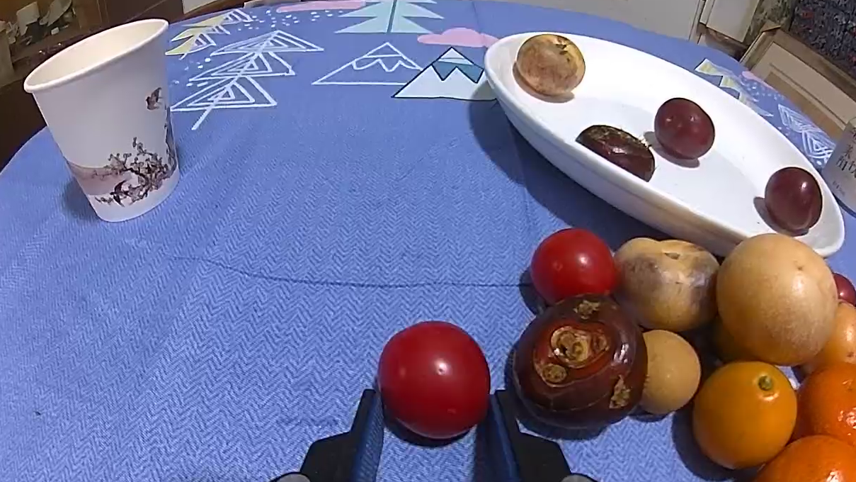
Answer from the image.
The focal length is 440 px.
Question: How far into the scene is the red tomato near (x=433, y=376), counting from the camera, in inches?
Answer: 4.3 inches

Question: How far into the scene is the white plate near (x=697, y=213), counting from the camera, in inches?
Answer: 5.7 inches

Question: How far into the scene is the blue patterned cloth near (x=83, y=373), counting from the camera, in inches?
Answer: 4.7 inches

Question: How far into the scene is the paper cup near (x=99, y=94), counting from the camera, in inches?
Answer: 4.8 inches

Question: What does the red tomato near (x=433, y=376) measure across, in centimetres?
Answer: 2.9 centimetres

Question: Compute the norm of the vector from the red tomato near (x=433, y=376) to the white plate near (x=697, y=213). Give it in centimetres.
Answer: 12.0 centimetres

